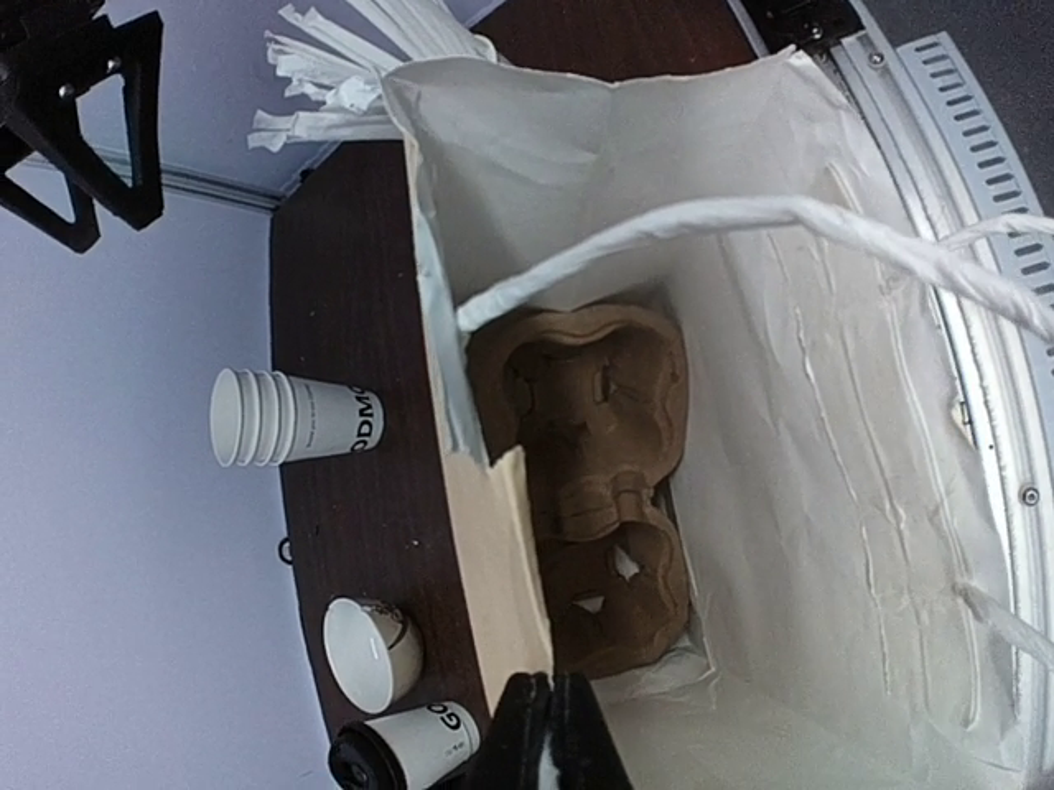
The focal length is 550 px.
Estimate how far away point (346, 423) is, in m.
0.51
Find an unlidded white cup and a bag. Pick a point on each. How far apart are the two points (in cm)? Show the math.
Unlidded white cup: at (338, 418), depth ≈ 49.8 cm
Bag: at (832, 665), depth ≈ 28.1 cm
Gap in the image plane ≈ 39.6 cm
Depth gap = 49.8 - 28.1 = 21.7 cm
Straight-line distance = √(gap in the image plane² + depth gap²) = √(39.6² + 21.7²) = 45.2 cm
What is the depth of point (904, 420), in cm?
26.2
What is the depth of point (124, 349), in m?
0.59
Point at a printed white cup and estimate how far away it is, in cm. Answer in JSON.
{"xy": [353, 632], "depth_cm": 51.3}
